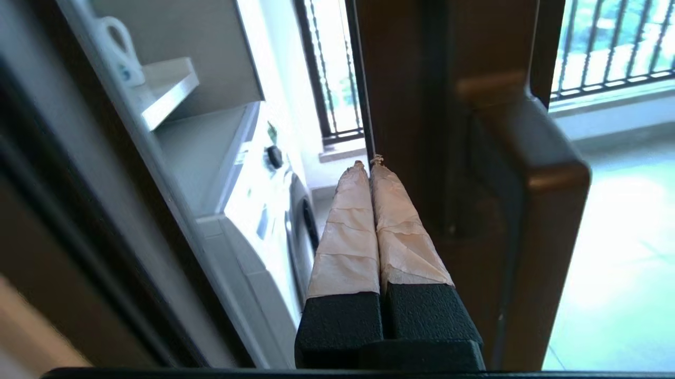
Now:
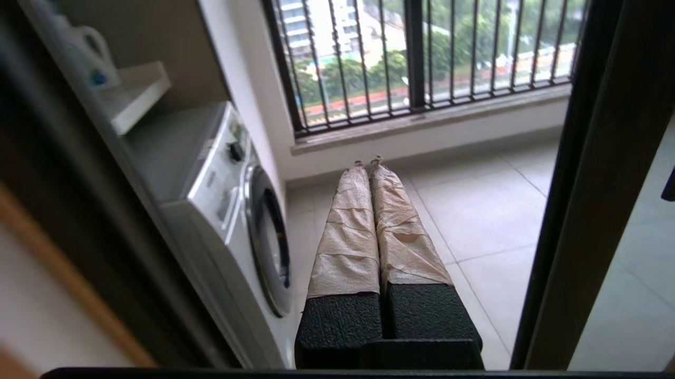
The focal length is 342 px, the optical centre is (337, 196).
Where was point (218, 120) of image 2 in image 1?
[252, 122]
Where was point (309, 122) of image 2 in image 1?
[338, 128]
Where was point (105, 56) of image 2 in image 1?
[129, 51]
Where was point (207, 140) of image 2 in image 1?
[243, 144]
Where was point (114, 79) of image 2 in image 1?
[138, 76]
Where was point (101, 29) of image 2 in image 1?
[126, 20]
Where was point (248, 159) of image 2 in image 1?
[285, 166]
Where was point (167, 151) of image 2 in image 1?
[197, 154]
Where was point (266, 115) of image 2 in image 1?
[294, 120]
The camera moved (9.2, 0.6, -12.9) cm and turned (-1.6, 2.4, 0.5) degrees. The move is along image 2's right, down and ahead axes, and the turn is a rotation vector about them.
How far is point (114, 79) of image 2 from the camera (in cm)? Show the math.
Match in image 1: (138, 76)
Lens distortion: small
Without the rotation = (138, 76) rotated by (1.6, -2.4, -0.5) degrees = (115, 64)
Disparity in y = 64 - 79 = -15 px
Pixels from centre = 64 - 196 = -132 px
Depth = (focal length * move down - pixels from centre * move ahead) / disparity = (342 * 0.6 - (-132) * (-12.9)) / (-15) = (205.2 - 1702.8) / (-15) = -1497.6 / (-15) = 99.8 cm
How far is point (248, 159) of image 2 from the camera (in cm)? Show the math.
Match in image 1: (285, 166)
Lens distortion: small
Without the rotation = (285, 166) rotated by (1.6, -2.4, -0.5) degrees = (270, 157)
Disparity in x = 270 - 248 = 22 px
Pixels from centre = 270 - 337 = -67 px
Depth = (focal length * move right - pixels from centre * move ahead) / disparity = (342 * 9.2 - (-67) * (-12.9)) / 22 = (3146.4 - 864.3) / 22 = 2282.1 / 22 = 103.7 cm
